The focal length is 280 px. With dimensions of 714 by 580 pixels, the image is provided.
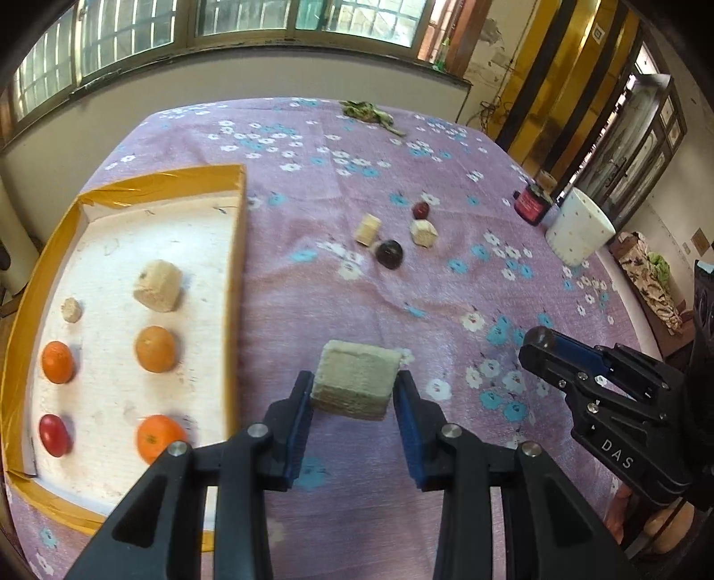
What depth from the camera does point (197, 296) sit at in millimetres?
193

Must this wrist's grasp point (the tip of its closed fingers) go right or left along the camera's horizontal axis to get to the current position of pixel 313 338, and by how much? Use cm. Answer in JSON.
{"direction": "left", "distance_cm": 2.9}

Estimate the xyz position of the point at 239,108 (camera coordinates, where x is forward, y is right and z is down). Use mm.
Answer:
(412, -228, -403)

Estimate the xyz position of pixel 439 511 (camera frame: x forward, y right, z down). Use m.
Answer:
(0.142, 0.059, 0.139)

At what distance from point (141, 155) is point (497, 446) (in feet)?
1.714

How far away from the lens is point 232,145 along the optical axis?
32.7 centimetres

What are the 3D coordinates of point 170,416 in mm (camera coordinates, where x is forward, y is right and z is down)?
(142, -121, 73)

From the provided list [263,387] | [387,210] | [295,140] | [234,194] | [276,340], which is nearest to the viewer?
[263,387]

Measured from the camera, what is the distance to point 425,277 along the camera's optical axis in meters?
0.251

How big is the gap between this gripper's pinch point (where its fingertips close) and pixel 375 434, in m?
0.063

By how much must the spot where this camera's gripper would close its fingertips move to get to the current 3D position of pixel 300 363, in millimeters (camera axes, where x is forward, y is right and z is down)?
(54, -36, 4)

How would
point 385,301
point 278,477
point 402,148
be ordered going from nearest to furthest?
point 278,477, point 385,301, point 402,148

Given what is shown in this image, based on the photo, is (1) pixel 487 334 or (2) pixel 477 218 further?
(2) pixel 477 218

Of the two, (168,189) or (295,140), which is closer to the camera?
(168,189)

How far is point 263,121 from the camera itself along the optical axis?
0.390 m

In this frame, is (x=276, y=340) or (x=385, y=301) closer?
(x=276, y=340)

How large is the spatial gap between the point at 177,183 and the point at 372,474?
321 millimetres

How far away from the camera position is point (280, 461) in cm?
6.8

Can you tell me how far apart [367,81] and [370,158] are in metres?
0.970

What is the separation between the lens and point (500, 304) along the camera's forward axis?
256mm

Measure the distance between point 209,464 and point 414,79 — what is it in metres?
1.457

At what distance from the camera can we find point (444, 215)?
0.316m

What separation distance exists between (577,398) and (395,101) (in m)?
1.392

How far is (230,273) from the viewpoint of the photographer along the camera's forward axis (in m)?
0.168

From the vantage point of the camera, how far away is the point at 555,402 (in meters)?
0.204

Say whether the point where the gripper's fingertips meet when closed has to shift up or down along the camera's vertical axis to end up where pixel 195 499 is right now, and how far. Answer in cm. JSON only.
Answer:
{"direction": "down", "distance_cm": 1.9}

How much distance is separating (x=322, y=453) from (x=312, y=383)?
0.249 feet
